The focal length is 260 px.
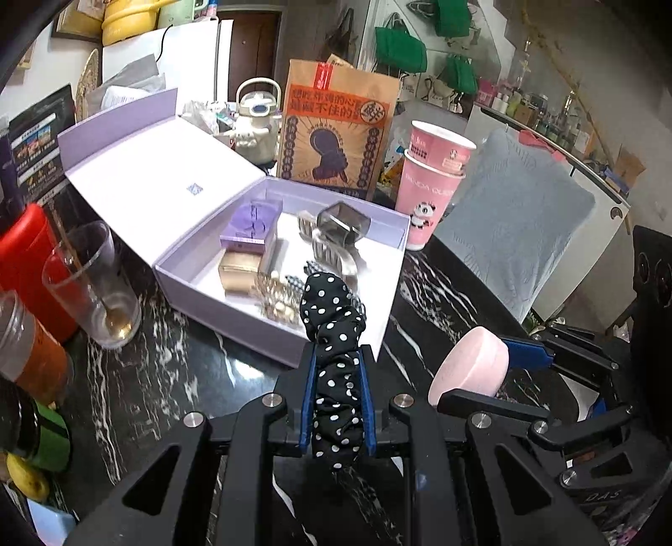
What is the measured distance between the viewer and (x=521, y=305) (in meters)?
0.661

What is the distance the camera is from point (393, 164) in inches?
75.97

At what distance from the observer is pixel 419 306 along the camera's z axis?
0.298 meters

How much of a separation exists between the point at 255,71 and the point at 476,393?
4083mm

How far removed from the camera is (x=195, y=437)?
57 mm

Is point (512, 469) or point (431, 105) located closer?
point (512, 469)

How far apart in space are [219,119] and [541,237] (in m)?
1.049

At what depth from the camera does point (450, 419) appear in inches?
2.83

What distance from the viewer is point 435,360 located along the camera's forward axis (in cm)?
24.9

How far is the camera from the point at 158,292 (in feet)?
0.832

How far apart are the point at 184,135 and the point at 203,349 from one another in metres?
0.319

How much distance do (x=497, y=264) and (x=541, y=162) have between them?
1.322 ft

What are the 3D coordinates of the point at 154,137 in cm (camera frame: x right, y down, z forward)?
(-26.6, -21.6, 26.3)

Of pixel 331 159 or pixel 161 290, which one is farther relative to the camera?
pixel 331 159

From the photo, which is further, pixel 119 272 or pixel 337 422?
pixel 119 272

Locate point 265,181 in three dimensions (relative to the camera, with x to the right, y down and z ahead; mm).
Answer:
(-103, -152, 351)

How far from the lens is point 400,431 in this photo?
0.221 ft

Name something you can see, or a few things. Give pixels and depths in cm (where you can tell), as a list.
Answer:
- spoon (117, 324): 18.4 cm
- box lid (147, 168): 23.9 cm
- brown paper bag (336, 134): 31.4 cm
- red canister (25, 260)
- open lilac box (387, 300)
